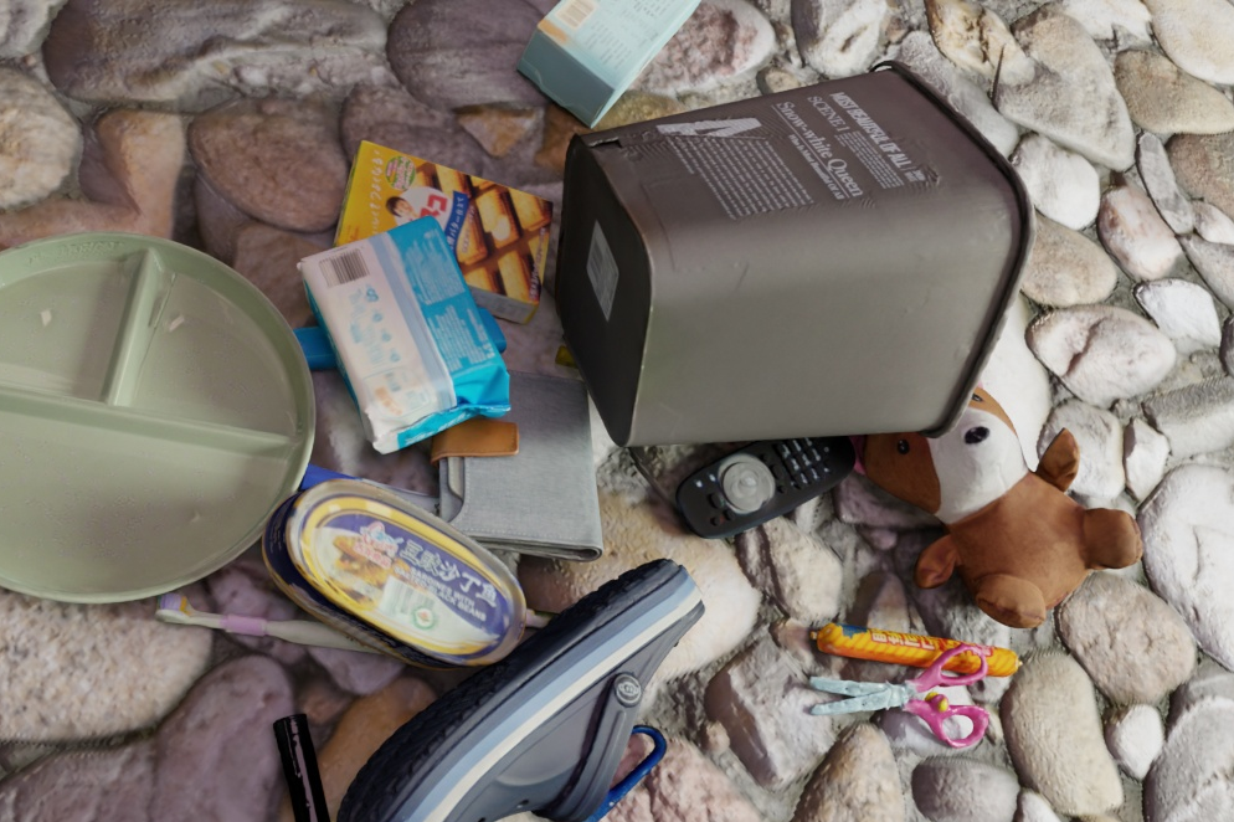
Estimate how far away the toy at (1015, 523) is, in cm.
77.9
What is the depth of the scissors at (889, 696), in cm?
74.7
